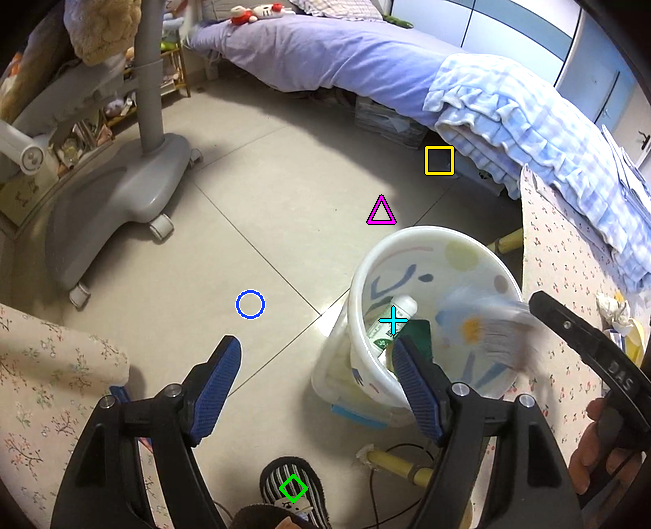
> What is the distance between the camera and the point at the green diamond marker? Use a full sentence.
Relative to the camera, the point at the green diamond marker sits at a depth of 12.1 in.
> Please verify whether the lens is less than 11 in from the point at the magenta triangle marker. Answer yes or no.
No.
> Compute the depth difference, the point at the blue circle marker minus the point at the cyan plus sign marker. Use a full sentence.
From the viewpoint, the point at the blue circle marker is farther than the point at the cyan plus sign marker by approximately 7.2 in.
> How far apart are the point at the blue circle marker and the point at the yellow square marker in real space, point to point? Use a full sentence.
The estimated distance from the point at the yellow square marker to the point at the blue circle marker is 31.9 in.
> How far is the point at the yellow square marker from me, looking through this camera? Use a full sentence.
From where the picture was taken, the point at the yellow square marker is about 30.6 in away.
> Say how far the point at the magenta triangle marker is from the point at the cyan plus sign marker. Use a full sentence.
The estimated distance from the point at the cyan plus sign marker to the point at the magenta triangle marker is 15.8 in.
